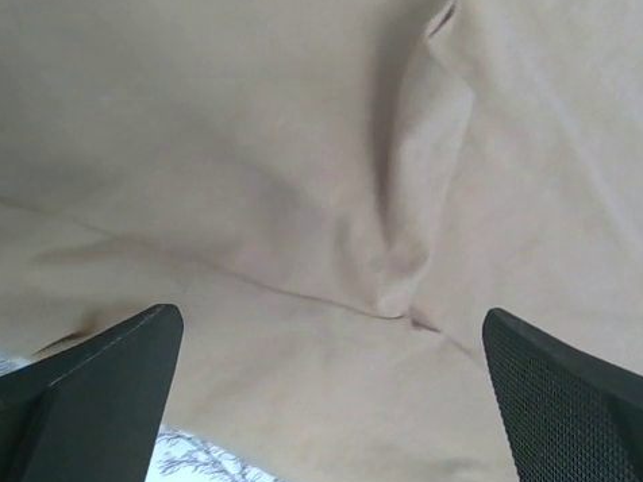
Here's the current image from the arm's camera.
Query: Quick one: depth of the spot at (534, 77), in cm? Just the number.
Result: 23.6
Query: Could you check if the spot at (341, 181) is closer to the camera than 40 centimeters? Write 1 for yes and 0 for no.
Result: 1
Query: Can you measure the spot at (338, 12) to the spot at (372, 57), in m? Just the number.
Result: 0.021
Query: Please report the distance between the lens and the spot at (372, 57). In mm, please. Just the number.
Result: 210
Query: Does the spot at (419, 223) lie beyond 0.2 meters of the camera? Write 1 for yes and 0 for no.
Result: 1
